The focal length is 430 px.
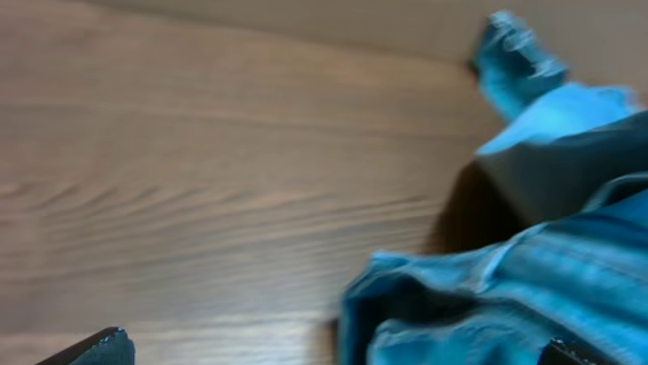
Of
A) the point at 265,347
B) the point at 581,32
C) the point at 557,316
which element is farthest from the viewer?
the point at 581,32

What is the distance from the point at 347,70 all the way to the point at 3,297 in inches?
16.86

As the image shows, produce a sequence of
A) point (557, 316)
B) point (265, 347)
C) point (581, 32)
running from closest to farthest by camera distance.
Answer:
point (557, 316) < point (265, 347) < point (581, 32)

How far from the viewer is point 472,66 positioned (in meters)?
0.666

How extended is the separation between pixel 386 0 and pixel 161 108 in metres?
0.316

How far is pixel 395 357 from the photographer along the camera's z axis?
0.883 feet

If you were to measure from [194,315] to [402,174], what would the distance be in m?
0.264

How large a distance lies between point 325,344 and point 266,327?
48mm

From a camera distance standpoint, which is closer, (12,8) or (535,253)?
(535,253)

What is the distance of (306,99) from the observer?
0.502 meters

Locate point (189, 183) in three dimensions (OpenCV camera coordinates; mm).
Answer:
(-120, 2, 385)

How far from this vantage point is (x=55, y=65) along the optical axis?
425 millimetres

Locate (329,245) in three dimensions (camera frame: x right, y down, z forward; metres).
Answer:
(0.006, 0.058, 0.389)

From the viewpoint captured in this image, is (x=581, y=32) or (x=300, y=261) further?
(x=581, y=32)

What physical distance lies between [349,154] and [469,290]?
0.273 m

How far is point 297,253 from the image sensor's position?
37.3cm

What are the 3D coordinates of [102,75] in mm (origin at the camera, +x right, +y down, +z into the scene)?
(-219, -105, 433)

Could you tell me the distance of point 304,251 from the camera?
1.237 feet

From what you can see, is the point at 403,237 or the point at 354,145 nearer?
the point at 403,237

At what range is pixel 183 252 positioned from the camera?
0.344 meters

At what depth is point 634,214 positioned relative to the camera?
0.581ft

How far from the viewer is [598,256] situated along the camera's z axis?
17.7 cm

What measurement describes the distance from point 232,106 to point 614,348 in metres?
0.395
